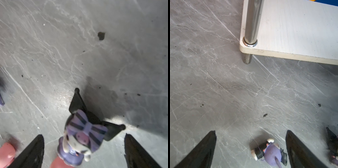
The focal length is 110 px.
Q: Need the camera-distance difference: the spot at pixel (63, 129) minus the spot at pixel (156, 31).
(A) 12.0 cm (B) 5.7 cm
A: (B) 5.7 cm
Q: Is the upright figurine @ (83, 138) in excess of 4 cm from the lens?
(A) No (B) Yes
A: (B) Yes
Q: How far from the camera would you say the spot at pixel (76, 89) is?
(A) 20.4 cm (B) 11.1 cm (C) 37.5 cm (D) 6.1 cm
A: (B) 11.1 cm
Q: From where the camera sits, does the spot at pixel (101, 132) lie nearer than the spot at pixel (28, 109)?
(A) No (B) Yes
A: (B) Yes
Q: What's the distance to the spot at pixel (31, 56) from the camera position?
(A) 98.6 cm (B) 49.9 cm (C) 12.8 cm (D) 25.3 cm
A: (C) 12.8 cm
